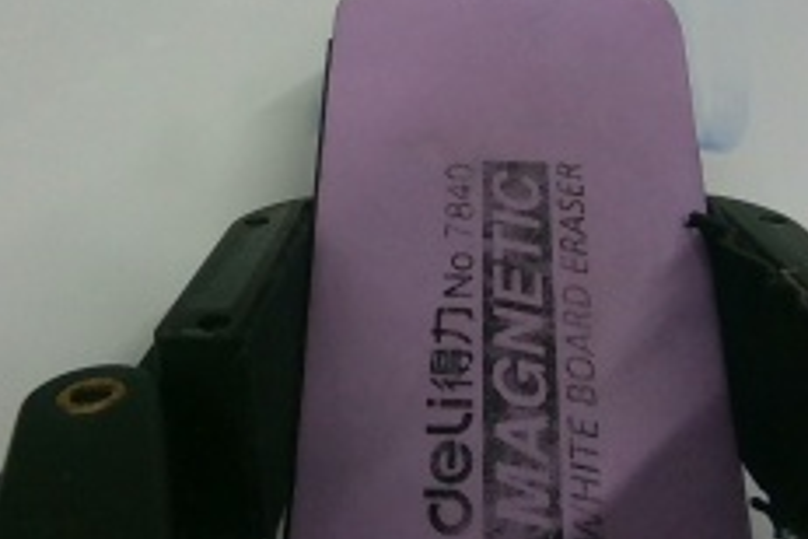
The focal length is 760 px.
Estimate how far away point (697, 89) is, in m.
0.138
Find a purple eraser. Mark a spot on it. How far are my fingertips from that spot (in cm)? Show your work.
Where the fingertips would meet: at (498, 282), depth ≈ 11.4 cm
Purple eraser: at (519, 519), depth ≈ 7.5 cm
Ahead = object depth − fingertip depth = 7.5 − 11.4 = -3.9 cm
Right of the fingertips ≈ -0.1 cm
Down from the fingertips ≈ 2.1 cm
Distance = √(ahead² + right² + down²) = √((-3.9)² + (-0.1)² + 2.1²) = 4.4 cm
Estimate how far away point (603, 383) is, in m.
0.081
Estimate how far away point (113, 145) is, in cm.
13.6
